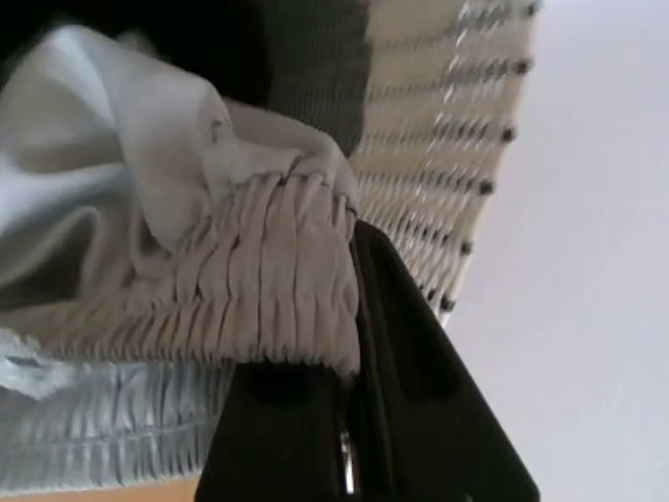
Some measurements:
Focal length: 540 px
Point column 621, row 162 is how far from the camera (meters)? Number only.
0.585
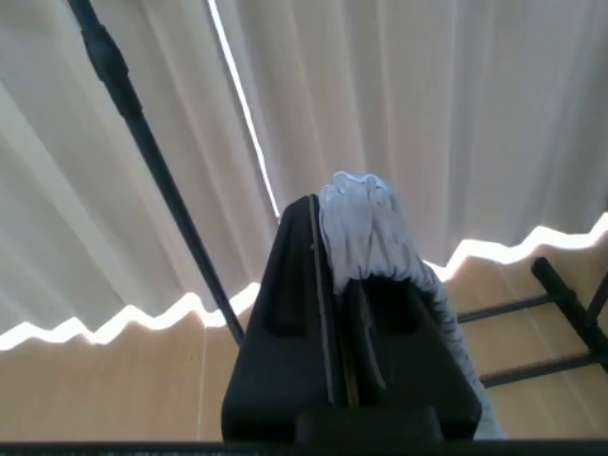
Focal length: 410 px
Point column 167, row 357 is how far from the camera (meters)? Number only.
1.111
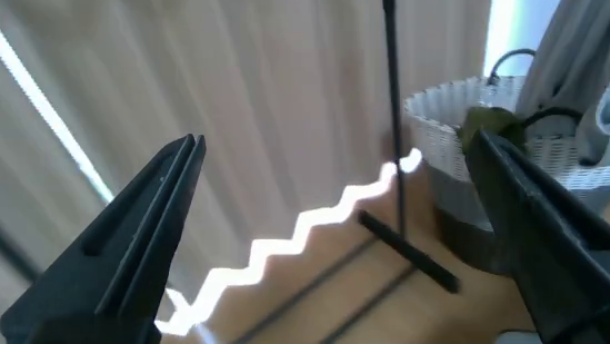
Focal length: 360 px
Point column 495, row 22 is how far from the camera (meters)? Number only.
1.298
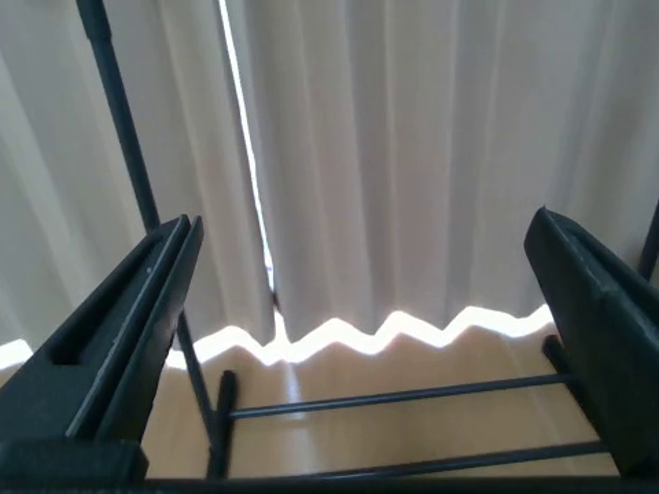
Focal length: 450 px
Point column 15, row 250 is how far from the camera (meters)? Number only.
0.994
